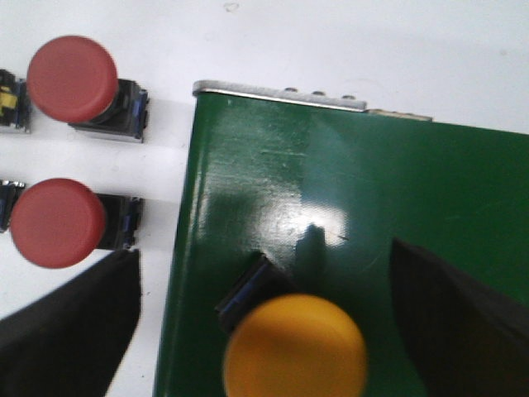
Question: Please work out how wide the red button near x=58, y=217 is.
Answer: approximately 38 millimetres

